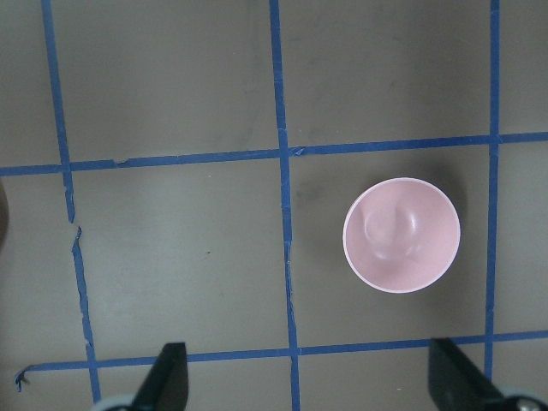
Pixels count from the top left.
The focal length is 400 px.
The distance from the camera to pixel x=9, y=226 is 44.9 centimeters.
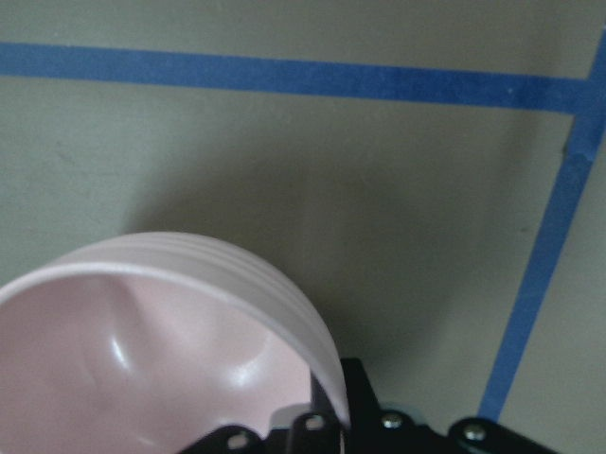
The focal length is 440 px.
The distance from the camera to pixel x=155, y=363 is 17.7 centimeters.
